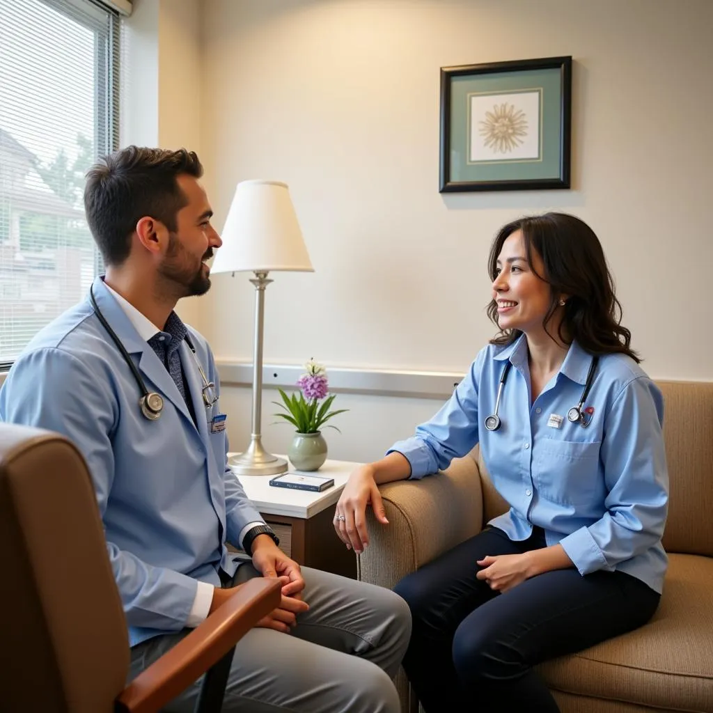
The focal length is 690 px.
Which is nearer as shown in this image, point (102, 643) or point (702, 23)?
point (102, 643)

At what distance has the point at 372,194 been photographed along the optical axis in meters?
2.65

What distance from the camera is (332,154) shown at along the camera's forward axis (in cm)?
271

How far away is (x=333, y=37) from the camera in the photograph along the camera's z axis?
8.81 feet

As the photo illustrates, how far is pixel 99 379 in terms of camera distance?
3.97 feet

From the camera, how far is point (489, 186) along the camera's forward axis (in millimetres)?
2484

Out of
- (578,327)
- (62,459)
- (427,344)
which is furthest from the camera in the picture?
(427,344)

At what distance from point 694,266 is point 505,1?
1142 millimetres

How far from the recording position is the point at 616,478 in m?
1.59

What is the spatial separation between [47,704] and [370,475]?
1049mm

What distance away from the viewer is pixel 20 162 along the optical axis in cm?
225

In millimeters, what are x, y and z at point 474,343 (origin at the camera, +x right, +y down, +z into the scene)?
(437, -48, 2553)

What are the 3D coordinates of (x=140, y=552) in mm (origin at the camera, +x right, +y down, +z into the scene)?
(-403, 365, 1285)

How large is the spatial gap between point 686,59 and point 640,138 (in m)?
0.28

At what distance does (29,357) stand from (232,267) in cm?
114

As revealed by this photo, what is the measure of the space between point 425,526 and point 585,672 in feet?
1.58

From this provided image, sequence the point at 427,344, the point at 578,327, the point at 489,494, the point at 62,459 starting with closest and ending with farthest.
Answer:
the point at 62,459 < the point at 578,327 < the point at 489,494 < the point at 427,344

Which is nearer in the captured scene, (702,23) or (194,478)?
(194,478)

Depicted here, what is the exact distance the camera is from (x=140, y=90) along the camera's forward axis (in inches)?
104

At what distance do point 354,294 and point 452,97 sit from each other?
2.66 ft

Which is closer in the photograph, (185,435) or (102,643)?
(102,643)

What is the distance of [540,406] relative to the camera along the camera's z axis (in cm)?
173

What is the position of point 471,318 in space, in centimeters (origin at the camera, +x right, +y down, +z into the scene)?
(43, -14, 255)
